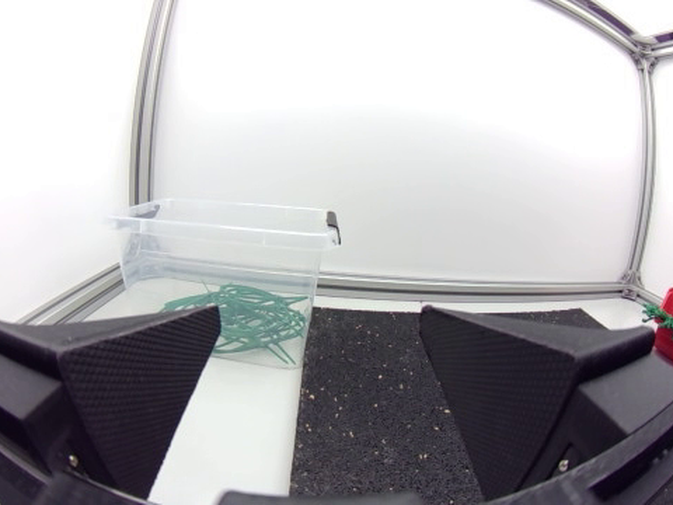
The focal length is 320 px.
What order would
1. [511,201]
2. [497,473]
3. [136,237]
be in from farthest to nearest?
1. [511,201]
2. [136,237]
3. [497,473]

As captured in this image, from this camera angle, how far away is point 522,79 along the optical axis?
21.39 inches

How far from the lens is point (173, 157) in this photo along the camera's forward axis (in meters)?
0.571

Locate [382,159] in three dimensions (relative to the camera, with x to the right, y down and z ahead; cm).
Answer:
(8.9, -17.8, 58.9)

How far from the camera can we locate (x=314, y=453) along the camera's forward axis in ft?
0.771

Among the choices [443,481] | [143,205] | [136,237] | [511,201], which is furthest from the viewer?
[511,201]

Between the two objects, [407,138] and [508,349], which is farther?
[407,138]

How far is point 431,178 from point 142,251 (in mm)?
522

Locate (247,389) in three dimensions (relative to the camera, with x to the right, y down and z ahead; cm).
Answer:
(-9.6, 15.3, 31.9)

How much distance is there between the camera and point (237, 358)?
1.212 ft

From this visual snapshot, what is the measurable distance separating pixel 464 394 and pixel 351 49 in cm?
62.3

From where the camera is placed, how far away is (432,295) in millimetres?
623

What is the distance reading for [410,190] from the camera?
0.608 metres

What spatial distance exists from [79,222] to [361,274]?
53.5 centimetres

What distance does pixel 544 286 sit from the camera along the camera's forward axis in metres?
0.639

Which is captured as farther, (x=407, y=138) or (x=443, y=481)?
(x=407, y=138)

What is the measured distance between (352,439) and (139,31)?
747 millimetres

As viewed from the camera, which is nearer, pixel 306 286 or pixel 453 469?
pixel 453 469

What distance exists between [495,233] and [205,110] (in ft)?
2.179

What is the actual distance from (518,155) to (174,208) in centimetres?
68.9

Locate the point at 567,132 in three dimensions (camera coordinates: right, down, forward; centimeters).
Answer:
(56.4, -27.4, 57.9)

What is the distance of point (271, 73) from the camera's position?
0.534 metres

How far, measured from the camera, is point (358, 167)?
593 millimetres
